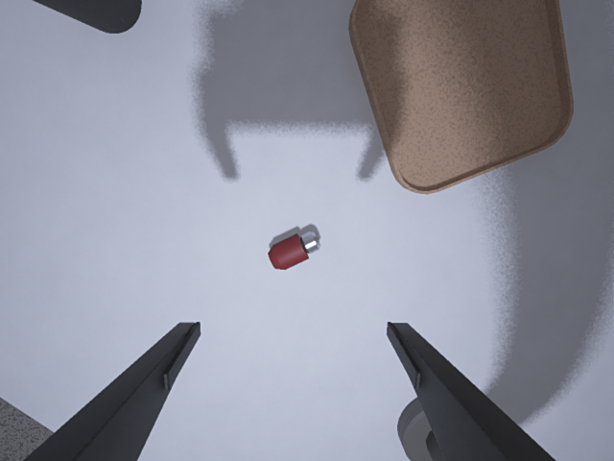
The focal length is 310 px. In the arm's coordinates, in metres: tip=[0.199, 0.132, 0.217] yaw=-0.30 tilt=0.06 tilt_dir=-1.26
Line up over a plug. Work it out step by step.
Plug: pixel (293, 250)
Spot straight below the gripper: (290, 239)
Error right in the image ≈ 0.002 m
Error up in the image ≈ -0.007 m
Image right, in the arm's axes = (cos(yaw), sin(yaw)) = (cos(-0.30), sin(-0.30)) = (0.955, -0.296)
Image up, in the arm's axes = (-sin(yaw), cos(yaw)) = (0.296, 0.955)
Move = error right * image right + error up * image up = 0.002 * (0.955, -0.296) + (-0.007) * (0.296, 0.955) = (0.000, -0.007) m
New position = tip + move = (0.199, 0.132) + (0.000, -0.007) = (0.199, 0.125) m
Length of the move = sqrt(0.000^2 + (-0.007)^2) = 0.007 m
Lined up before moving (within 0.02 m)? 0.007 < 0.02, so yes
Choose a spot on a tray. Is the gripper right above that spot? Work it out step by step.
Tray: pixel (461, 84)
Spot straight below the gripper: (290, 239)
Error right in the image ≈ 0.138 m
Error up in the image ≈ 0.127 m
Image right, in the arm's axes = (cos(yaw), sin(yaw)) = (cos(-0.30), sin(-0.30)) = (0.955, -0.296)
Image up, in the arm's axes = (-sin(yaw), cos(yaw)) = (0.296, 0.955)
Move = error right * image right + error up * image up = 0.138 * (0.955, -0.296) + 0.127 * (0.296, 0.955) = (0.169, 0.080) m
New position = tip + move = (0.199, 0.132) + (0.169, 0.080) = (0.368, 0.212) m
Length of the move = sqrt(0.169^2 + 0.080^2) = 0.187 m
Lined up (within 0.02 m)? 0.187 >= 0.02, so no
